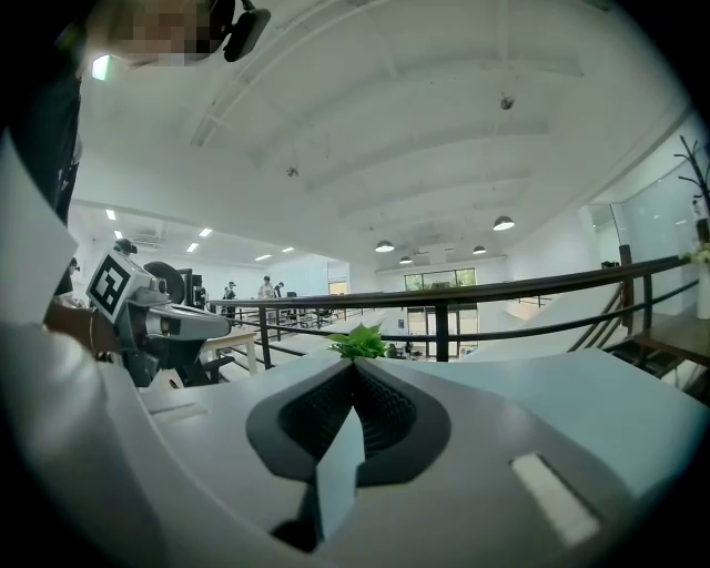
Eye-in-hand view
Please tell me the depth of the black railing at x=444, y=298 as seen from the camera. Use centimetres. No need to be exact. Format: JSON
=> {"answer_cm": 71}
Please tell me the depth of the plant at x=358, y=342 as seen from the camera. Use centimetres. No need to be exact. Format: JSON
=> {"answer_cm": 44}
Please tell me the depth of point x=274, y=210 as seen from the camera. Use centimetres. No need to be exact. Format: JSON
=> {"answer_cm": 331}
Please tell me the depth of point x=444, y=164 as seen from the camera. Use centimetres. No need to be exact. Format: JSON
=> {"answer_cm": 311}
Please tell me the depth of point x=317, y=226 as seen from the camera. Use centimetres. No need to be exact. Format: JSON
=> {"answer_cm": 451}
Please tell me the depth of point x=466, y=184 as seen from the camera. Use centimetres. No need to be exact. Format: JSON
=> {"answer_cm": 352}
